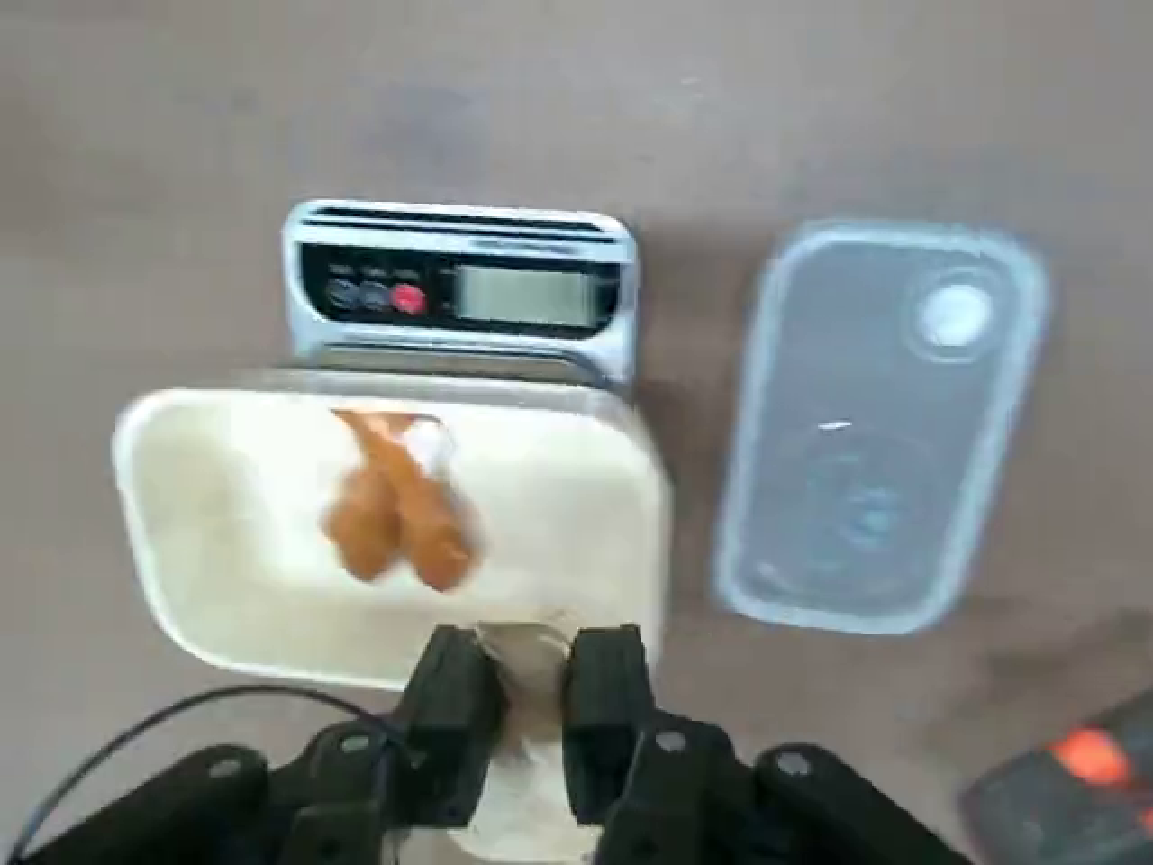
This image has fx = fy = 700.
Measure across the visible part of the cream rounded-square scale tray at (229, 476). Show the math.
Physical span ~ 20.0 cm
Edge pixels: (128, 531), (667, 531)
Span in pixels = 667 - 128 = 539 px
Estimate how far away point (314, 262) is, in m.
0.293
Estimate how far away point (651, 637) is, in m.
0.252
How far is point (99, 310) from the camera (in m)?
0.330
